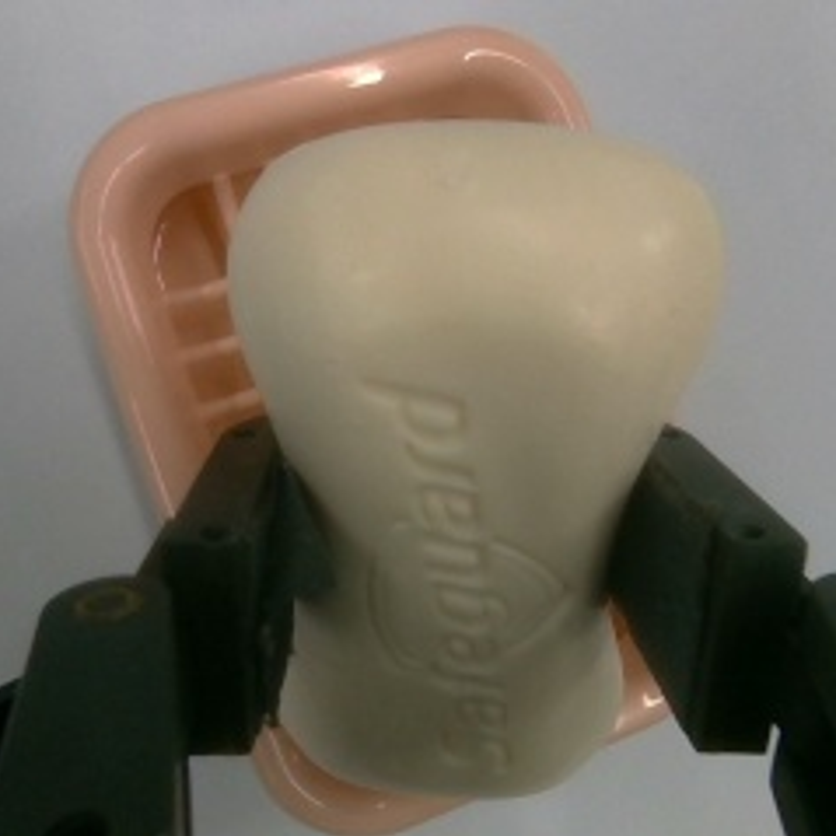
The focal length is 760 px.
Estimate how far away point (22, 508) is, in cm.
14.8
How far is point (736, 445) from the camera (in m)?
0.174
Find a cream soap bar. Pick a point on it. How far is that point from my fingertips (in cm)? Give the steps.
Where the fingertips would meet: pixel (440, 463), depth ~ 11.2 cm
Cream soap bar: pixel (477, 267), depth ~ 7.2 cm
Ahead = object depth - fingertip depth = 7.2 - 11.2 = -4.0 cm
Right of the fingertips ~ 0.0 cm
Down from the fingertips ~ -2.1 cm
Total distance = sqrt(ahead**2 + right**2 + down**2) = sqrt((-4.0)**2 + 0.0**2 + (-2.1)**2) = 4.5 cm
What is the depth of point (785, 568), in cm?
7.0
